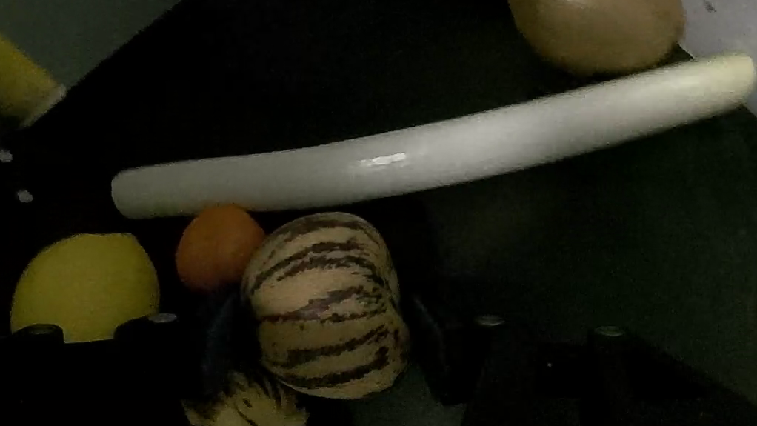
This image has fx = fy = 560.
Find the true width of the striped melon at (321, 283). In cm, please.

3.5

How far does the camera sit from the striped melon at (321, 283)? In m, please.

0.122

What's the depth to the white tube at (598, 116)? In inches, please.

7.0

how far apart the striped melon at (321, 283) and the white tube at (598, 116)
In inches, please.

4.7

